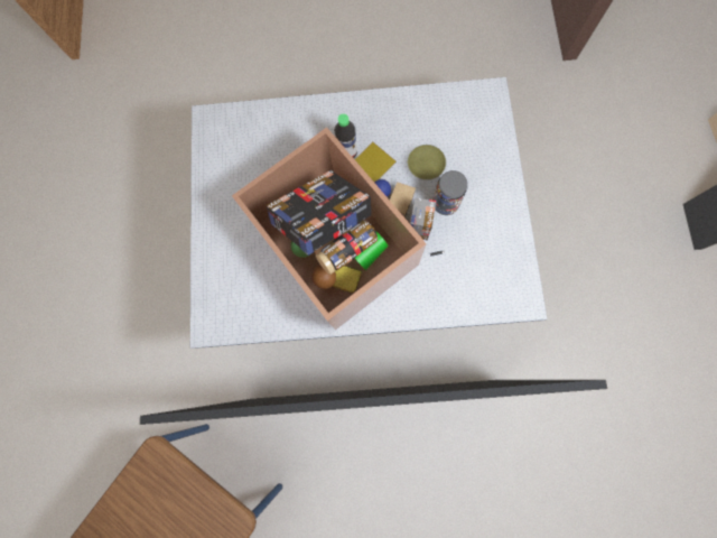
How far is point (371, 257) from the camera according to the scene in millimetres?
1276

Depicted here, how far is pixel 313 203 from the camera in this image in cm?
114.7

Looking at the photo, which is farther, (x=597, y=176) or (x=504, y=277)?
(x=597, y=176)

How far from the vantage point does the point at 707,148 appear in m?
2.107

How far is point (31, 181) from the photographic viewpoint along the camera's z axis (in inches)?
86.82

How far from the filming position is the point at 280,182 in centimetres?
126.7

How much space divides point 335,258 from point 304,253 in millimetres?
208

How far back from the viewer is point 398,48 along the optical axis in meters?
2.287

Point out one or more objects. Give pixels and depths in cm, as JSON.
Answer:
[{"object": "box", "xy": [319, 211], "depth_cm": 112.5}, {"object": "sponge", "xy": [347, 279], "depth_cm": 131.1}, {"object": "bowl", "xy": [427, 161], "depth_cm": 141.6}, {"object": "ball", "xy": [323, 278], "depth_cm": 124.9}]

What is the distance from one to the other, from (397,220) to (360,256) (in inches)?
6.17

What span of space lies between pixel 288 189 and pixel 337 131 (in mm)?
212

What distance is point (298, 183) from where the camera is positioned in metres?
1.343

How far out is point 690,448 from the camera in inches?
72.03

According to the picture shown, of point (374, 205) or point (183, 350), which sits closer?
point (374, 205)

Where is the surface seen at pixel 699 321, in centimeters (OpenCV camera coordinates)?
(140.1, 21.4, 193.8)

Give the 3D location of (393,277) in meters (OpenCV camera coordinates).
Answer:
(0.092, 0.022, 1.225)

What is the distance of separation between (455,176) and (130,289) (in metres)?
1.534

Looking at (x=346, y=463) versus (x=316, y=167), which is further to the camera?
(x=346, y=463)
